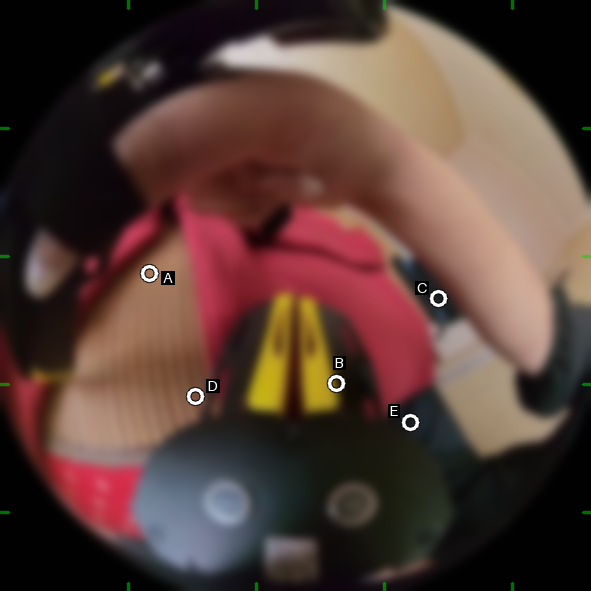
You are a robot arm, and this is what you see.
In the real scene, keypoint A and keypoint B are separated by 17 cm, point to point.
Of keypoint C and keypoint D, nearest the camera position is keypoint D.
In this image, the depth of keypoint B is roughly 7 cm.
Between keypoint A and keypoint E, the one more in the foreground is keypoint A.
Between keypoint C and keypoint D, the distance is 86 cm.
